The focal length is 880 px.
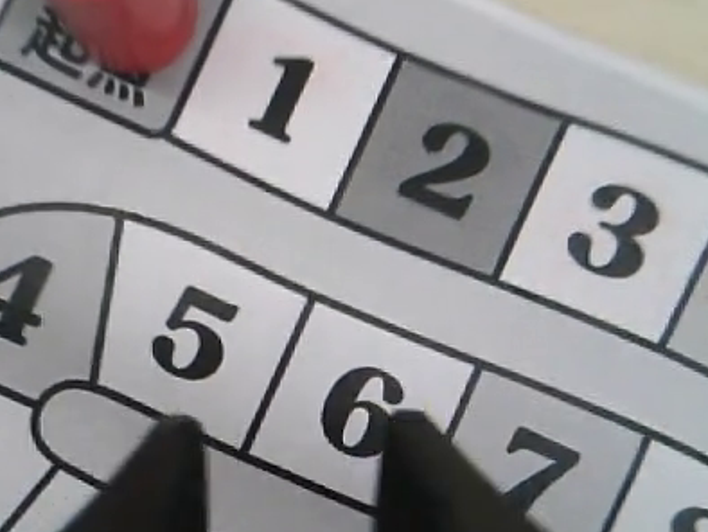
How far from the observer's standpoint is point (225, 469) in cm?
22.8

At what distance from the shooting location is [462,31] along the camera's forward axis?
0.779 feet

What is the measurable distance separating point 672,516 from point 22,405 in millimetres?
170

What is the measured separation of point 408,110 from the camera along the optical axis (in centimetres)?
23.6

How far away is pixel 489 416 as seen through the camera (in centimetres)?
23.4

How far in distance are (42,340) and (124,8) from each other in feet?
0.30

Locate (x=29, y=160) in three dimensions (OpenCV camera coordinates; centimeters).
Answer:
(-8.5, -2.8, 22.6)

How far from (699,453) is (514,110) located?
10.0 centimetres

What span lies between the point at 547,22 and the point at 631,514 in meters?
0.13

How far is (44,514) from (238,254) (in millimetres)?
84

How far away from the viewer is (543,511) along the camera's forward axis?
0.769 ft

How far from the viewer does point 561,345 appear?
237 millimetres

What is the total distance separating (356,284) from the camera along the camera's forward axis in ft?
0.76

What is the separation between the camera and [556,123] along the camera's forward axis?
23.9cm

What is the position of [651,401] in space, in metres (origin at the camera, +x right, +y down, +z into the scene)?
(0.076, 0.035, 0.238)

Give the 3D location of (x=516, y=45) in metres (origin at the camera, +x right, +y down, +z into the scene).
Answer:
(0.042, -0.058, 0.238)

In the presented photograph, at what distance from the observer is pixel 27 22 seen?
22.8 cm
